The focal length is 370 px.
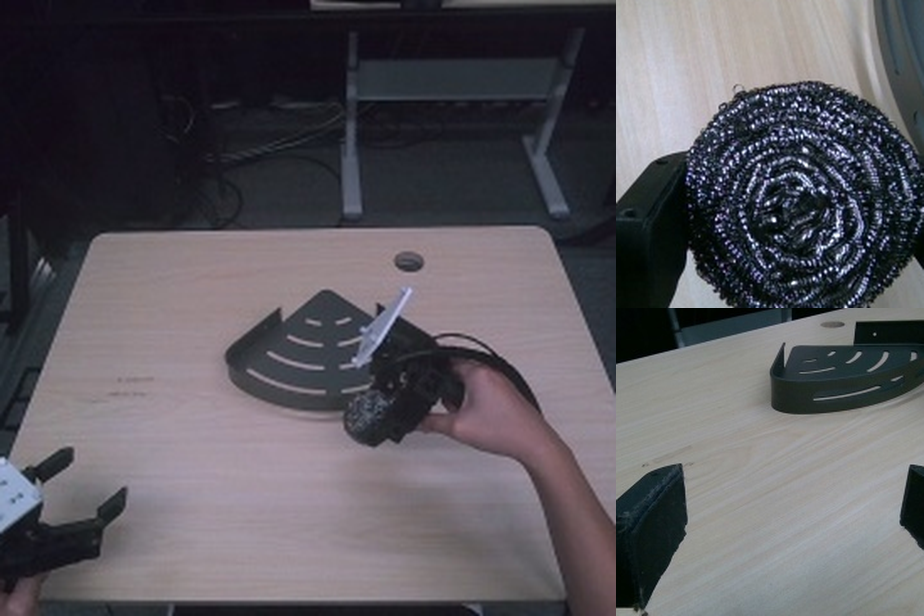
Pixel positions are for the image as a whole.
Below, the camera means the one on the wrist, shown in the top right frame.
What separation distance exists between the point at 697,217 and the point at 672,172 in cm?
1.5

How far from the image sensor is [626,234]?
6.5cm

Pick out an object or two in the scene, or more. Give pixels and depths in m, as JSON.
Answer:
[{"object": "round steel-wool scourer", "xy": [808, 216], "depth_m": 0.067}]

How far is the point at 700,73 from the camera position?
0.678 feet

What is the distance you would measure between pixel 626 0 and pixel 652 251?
19.9 centimetres

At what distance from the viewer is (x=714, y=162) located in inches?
2.80

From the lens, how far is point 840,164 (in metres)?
0.068

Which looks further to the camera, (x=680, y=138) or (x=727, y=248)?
(x=680, y=138)

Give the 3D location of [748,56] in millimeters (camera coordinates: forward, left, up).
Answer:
(206, 12, 55)

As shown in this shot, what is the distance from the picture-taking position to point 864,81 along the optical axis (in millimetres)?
197

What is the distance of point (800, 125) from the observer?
0.227ft

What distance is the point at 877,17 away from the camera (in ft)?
0.656

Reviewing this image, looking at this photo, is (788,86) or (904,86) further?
(904,86)

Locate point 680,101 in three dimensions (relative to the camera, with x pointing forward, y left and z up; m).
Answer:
(0.205, 0.050, 0.029)

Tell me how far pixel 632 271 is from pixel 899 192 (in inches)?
2.05

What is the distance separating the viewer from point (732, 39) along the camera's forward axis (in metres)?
0.208

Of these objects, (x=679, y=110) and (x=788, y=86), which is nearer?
(x=788, y=86)
